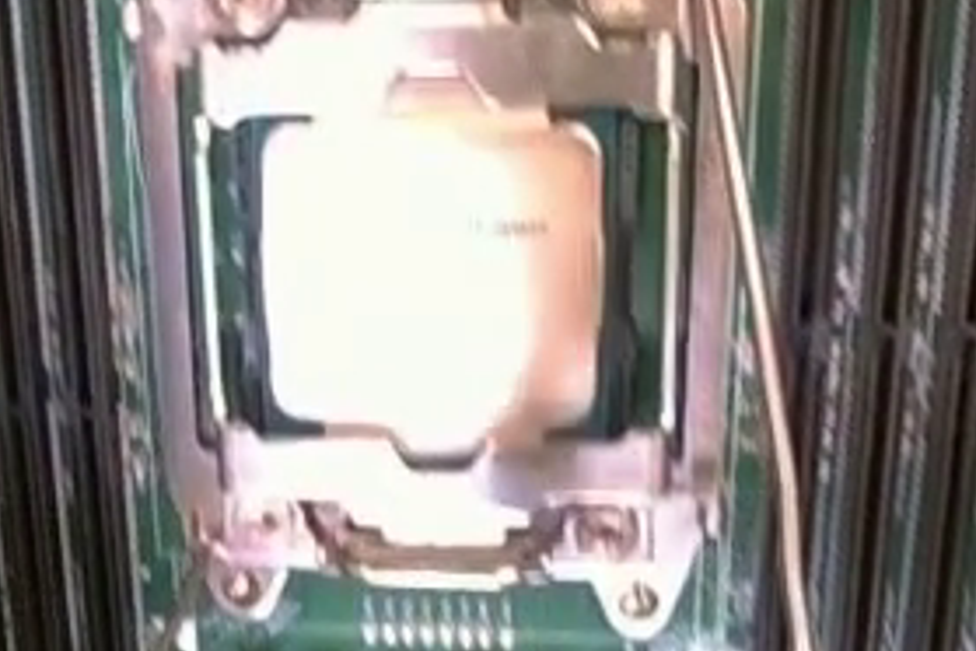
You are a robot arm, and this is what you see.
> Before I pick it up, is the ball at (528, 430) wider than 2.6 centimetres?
I can't find the ball in this picture.
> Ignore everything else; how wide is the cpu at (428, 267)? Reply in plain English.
Maybe 4.4 centimetres.
